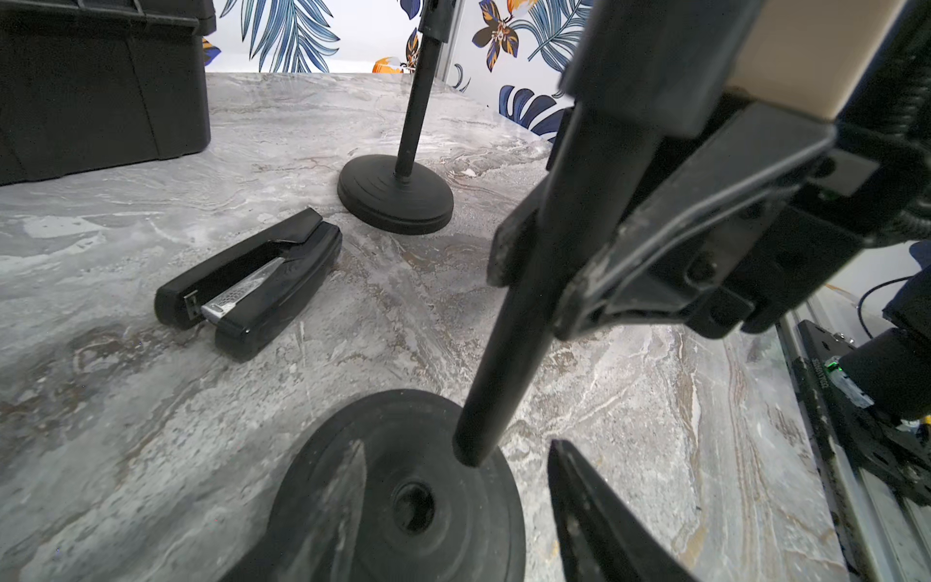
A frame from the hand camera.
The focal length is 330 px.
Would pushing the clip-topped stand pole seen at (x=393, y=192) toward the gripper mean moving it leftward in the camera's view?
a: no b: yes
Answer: a
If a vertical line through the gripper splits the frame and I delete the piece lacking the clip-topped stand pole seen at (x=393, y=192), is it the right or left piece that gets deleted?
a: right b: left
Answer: a
